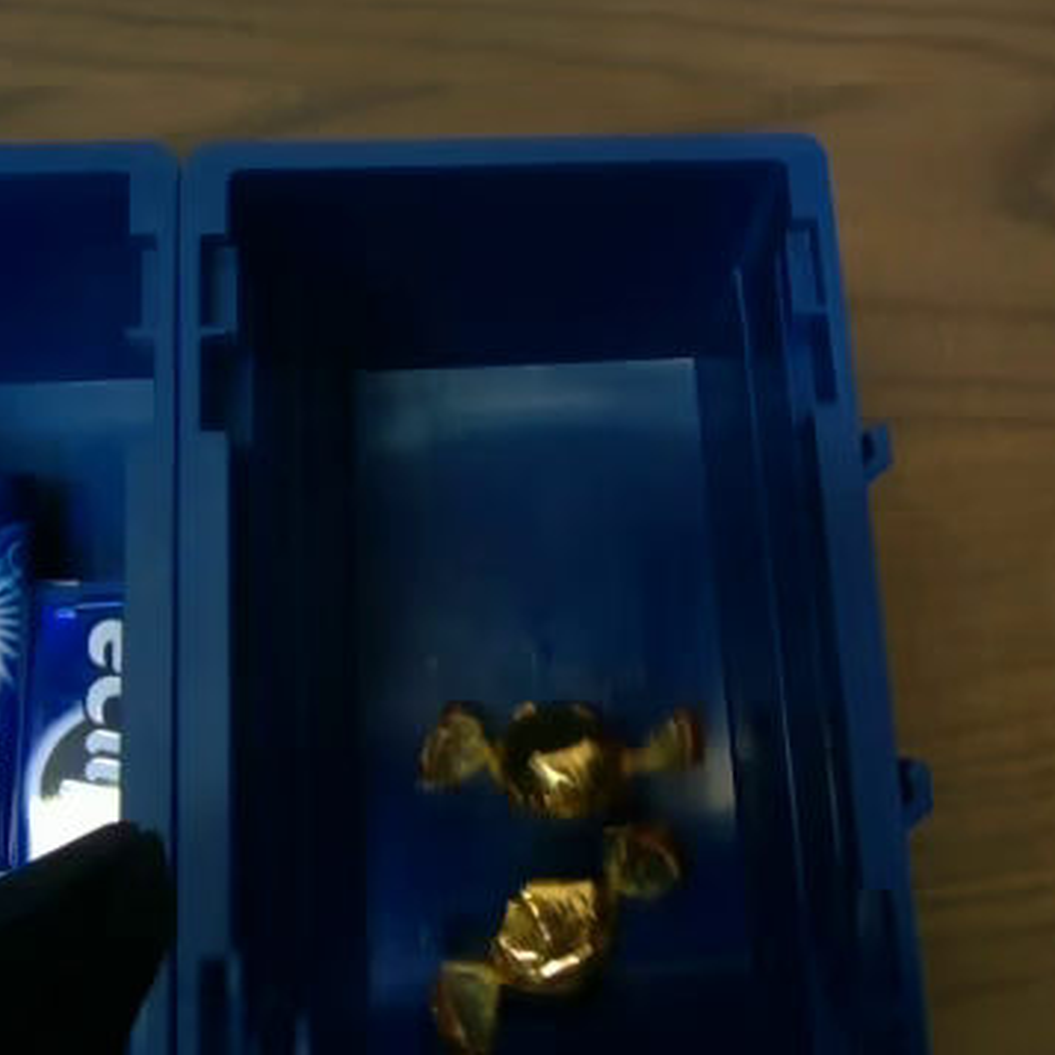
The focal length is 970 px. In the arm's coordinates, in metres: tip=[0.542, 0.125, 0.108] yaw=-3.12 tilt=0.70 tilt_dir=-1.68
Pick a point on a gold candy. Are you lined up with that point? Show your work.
Gold candy: at (562, 763)
Where the gripper would land, going straight down: (593, 778)
Error right in the image ~ -0.006 m
Error up in the image ~ 0.002 m
Image right, in the arm's axes = (cos(yaw), sin(yaw)) = (cos(-3.12), sin(-3.12)) = (-1.000, -0.022)
Image up, in the arm's axes = (-sin(yaw), cos(yaw)) = (0.022, -1.000)
Move = error right * image right + error up * image up = -0.006 * (-1.000, -0.022) + 0.002 * (0.022, -1.000) = (0.006, -0.002) m
Goal = tip + move = (0.542, 0.125) + (0.006, -0.002) = (0.548, 0.123) m
Length of the move = sqrt(0.006**2 + (-0.002)**2) = 0.006 m
Lined up (within 0.02 m)? 0.006 < 0.02, so yes
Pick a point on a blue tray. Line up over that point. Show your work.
Blue tray: at (468, 468)
Where the gripper would land, going straight down: (593, 778)
Error right in the image ~ -0.031 m
Error up in the image ~ 0.068 m
Image right, in the arm's axes = (cos(yaw), sin(yaw)) = (cos(-3.12), sin(-3.12)) = (-1.000, -0.022)
Image up, in the arm's axes = (-sin(yaw), cos(yaw)) = (0.022, -1.000)
Move = error right * image right + error up * image up = -0.031 * (-1.000, -0.022) + 0.068 * (0.022, -1.000) = (0.032, -0.067) m
Goal = tip + move = (0.542, 0.125) + (0.032, -0.067) = (0.574, 0.058) m
Length of the move = sqrt(0.032**2 + (-0.067)**2) = 0.074 m
Lined up before the move (within 0.02 m)? 0.074 >= 0.02, so no
